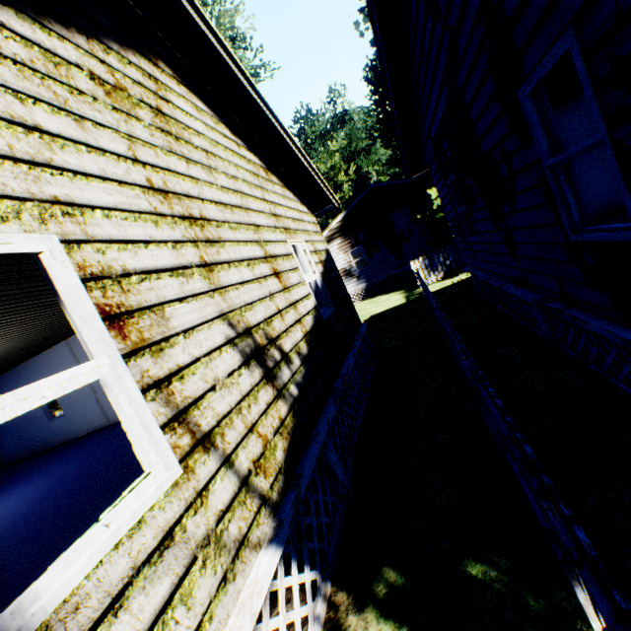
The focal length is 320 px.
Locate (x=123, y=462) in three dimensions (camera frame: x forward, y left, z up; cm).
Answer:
(631, 383, -295)

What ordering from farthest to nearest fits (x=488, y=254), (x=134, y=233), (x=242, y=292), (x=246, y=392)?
(x=488, y=254) > (x=242, y=292) > (x=246, y=392) > (x=134, y=233)

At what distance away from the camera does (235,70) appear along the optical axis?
470 centimetres

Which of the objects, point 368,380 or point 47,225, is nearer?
point 47,225

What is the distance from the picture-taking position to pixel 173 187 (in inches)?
120

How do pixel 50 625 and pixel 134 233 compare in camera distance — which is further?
pixel 134 233

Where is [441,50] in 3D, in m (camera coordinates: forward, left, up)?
(4.67, -1.86, 3.92)

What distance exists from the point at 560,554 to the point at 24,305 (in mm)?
8065

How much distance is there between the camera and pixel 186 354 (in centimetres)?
239

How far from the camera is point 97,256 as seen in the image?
201 centimetres

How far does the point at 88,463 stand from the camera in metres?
7.52

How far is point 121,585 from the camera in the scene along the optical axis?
4.84ft

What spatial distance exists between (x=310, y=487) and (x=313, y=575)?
2.39ft

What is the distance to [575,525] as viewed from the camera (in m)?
1.43

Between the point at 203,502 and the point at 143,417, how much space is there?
2.26ft

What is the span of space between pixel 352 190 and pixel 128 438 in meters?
51.9

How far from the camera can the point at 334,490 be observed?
3867 mm

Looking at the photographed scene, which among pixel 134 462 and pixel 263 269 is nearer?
pixel 263 269

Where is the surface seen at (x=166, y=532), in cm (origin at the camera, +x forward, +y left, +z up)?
(175, 83, -121)

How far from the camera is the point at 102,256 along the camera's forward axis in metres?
2.05

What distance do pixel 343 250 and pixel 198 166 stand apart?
18.4 m

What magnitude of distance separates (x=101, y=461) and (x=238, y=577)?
6913mm

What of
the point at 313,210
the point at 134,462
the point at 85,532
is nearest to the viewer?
the point at 85,532
